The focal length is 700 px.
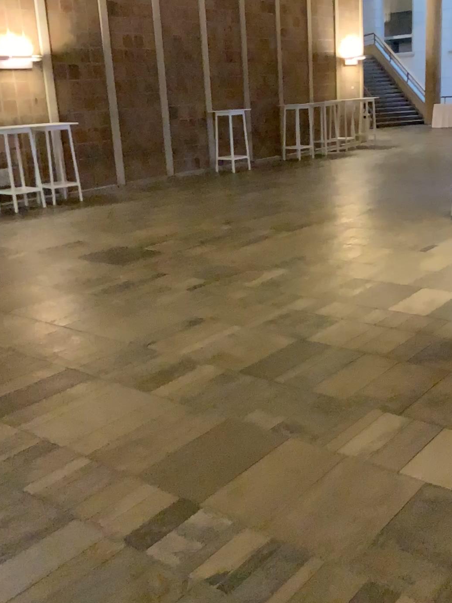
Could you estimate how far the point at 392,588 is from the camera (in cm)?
215

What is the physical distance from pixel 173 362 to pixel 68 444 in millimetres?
974

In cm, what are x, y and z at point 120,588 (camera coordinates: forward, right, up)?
(224, -33, -89)

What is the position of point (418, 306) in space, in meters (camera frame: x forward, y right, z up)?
(4.69, 1.31, -0.04)

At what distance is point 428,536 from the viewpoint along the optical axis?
2371 millimetres

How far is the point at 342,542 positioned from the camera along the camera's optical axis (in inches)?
93.5

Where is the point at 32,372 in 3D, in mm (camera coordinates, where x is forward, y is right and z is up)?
(4041, -1099, -402)

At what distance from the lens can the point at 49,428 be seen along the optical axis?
336 centimetres

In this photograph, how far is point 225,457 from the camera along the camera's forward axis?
117 inches

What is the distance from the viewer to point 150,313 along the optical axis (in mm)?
4889

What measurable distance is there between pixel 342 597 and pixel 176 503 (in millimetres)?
777

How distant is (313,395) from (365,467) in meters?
0.72

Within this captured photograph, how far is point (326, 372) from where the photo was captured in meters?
3.77

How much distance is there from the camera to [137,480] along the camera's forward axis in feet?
9.34

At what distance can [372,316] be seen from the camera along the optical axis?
4576 millimetres
